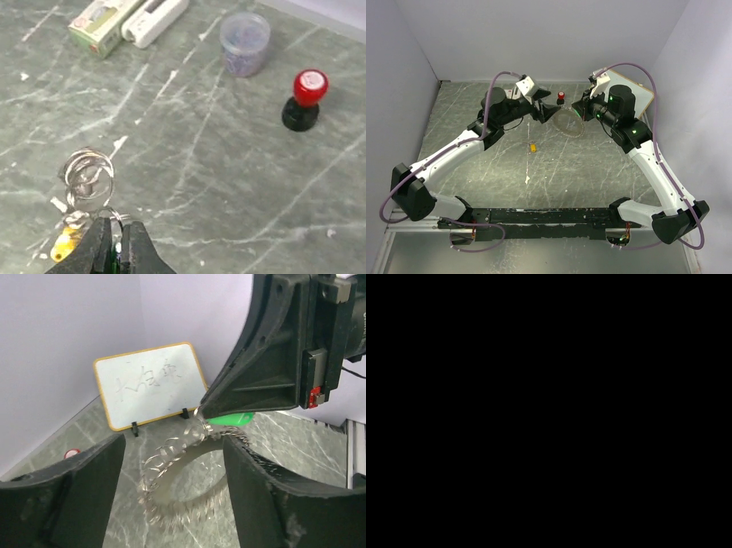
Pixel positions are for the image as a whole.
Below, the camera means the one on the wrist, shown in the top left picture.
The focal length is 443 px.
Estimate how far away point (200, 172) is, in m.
0.52
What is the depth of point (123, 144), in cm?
54.9
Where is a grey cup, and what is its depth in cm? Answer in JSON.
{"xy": [246, 43], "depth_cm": 53.1}
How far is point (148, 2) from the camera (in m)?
0.60
